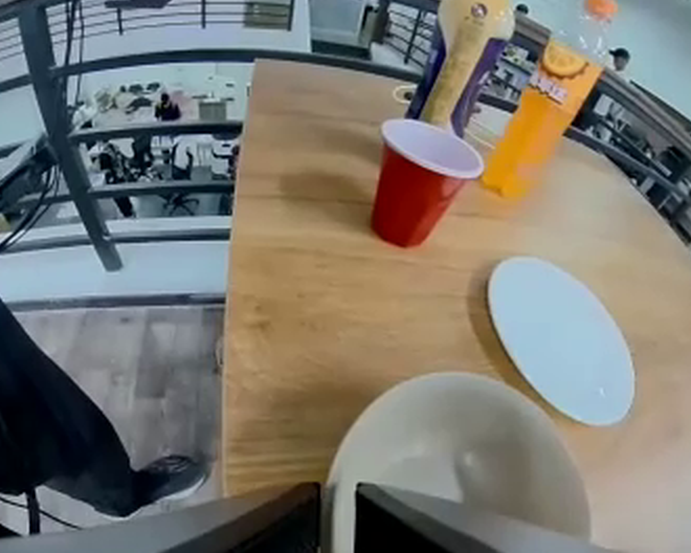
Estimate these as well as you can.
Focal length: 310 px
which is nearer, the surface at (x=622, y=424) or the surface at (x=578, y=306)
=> surface at (x=622, y=424)
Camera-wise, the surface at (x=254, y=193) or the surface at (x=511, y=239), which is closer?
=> surface at (x=254, y=193)
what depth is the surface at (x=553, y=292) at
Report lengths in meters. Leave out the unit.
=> 0.254
